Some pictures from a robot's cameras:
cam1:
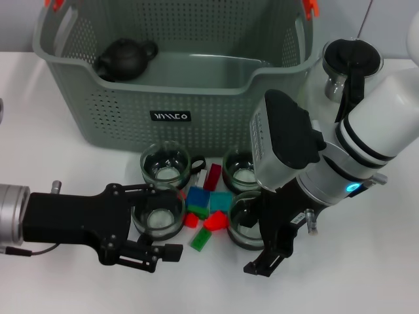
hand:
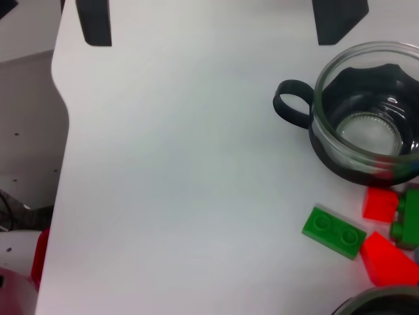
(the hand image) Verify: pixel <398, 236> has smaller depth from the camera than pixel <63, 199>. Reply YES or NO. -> YES
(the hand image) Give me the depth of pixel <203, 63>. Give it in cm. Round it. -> 30 cm
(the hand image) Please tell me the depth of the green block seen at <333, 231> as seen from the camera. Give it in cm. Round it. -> 22 cm
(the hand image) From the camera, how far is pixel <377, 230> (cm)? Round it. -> 23 cm
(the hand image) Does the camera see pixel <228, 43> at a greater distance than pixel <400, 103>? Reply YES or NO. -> YES
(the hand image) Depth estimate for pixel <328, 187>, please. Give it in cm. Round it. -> 24 cm
